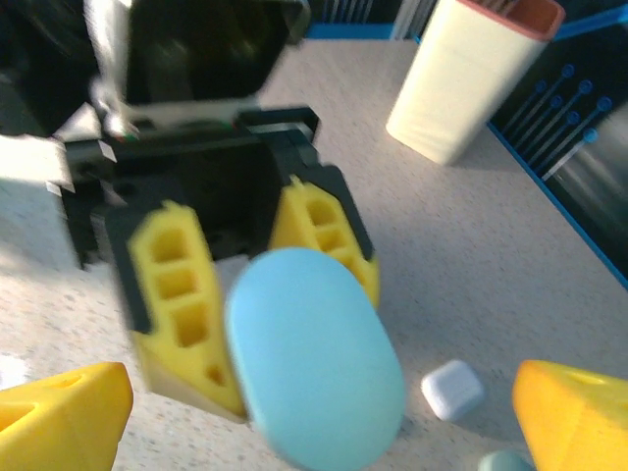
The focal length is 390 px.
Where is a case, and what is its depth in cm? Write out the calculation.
Location: (314, 358)
Edges: (240, 383), (387, 338)
Span in the image = √((387 − 240)² + (383 − 338)²) = 154 px
Real span ≈ 4.0 cm
Distance = focal length × real span / span in the image = 390 × 4.0 / 154 = 10.1 cm
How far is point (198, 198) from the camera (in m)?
0.146
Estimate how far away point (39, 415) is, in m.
0.066
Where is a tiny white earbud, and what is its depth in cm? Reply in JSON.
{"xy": [451, 390], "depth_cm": 35.3}
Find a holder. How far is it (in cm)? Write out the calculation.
Location: (471, 78)
Edges: (424, 31), (508, 95)
Span in the image = √((508 − 424)² + (95 − 31)²) = 106 px
Real span ≈ 12.7 cm
Distance = focal length × real span / span in the image = 390 × 12.7 / 106 = 46.7 cm
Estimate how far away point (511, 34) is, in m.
0.402
